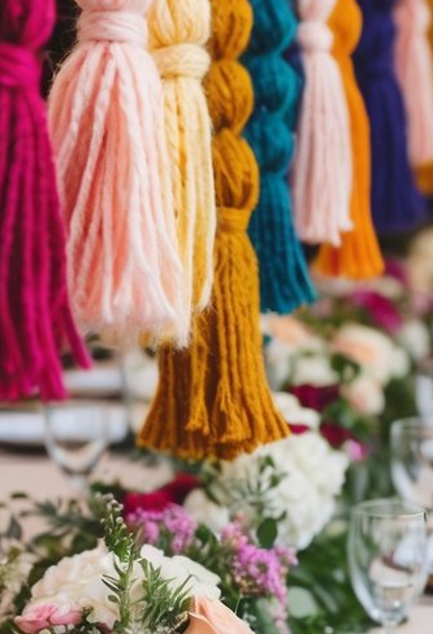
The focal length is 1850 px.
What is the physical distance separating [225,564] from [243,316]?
0.79 ft

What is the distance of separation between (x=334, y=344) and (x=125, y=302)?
4.49 ft

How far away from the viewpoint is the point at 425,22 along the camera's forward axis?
230 centimetres

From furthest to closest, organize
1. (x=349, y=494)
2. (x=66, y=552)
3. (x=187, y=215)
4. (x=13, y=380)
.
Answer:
(x=349, y=494) > (x=66, y=552) > (x=187, y=215) > (x=13, y=380)

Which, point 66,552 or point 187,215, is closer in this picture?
point 187,215

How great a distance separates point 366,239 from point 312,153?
0.15m

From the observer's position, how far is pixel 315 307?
2.99 meters

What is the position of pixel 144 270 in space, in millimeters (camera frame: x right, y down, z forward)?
(-45, -29, 1172)

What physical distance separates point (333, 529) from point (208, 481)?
313 millimetres

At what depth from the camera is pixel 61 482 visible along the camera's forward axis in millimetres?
2545

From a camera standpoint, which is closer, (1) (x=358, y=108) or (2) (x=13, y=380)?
(2) (x=13, y=380)

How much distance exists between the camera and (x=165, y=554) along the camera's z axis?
1.45 meters

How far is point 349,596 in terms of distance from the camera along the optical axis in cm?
182

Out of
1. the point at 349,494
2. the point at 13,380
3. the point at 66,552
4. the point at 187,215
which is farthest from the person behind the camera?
the point at 349,494

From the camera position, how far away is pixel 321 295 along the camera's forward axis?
323 cm

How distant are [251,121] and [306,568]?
51 centimetres

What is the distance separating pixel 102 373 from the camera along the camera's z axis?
3.39 m

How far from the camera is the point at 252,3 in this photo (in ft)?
4.95

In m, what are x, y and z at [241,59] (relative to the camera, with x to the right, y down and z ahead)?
(0.02, -0.22, 1.55)

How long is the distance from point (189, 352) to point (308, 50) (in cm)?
41

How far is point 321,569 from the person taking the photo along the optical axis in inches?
72.7

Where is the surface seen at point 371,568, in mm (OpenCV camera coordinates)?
(136, 220, 1647)

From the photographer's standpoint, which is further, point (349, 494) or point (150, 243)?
point (349, 494)
